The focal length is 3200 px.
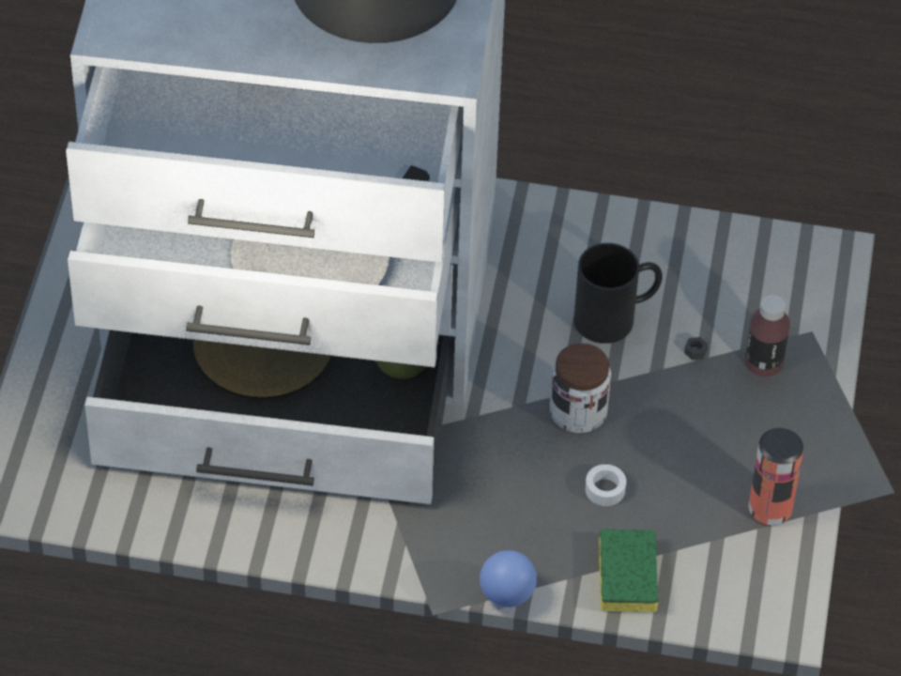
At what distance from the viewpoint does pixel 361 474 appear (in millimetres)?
3820

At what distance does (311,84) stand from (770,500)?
0.77 metres

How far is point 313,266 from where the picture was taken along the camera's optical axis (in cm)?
371.4

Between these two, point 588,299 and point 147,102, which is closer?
point 147,102

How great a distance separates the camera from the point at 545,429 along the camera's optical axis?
3941 millimetres

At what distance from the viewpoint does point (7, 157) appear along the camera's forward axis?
5.43m

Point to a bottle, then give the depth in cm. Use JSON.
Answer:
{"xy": [768, 337], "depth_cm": 393.8}

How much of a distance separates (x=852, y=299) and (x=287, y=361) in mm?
729

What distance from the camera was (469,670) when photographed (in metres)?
4.82

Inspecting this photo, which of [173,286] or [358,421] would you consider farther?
[358,421]

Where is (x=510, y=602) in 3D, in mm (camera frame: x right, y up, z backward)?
(70, -309, -3741)

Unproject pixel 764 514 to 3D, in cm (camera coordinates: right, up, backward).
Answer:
(37.7, -21.1, -383.9)

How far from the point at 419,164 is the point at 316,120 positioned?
136mm

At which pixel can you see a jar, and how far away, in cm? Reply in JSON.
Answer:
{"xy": [580, 388], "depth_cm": 386.6}

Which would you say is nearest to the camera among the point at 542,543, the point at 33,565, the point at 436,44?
the point at 436,44

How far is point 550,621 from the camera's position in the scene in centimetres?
376.7

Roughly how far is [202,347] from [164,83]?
0.40m

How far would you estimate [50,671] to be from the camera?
15.747 feet

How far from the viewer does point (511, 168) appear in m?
5.44
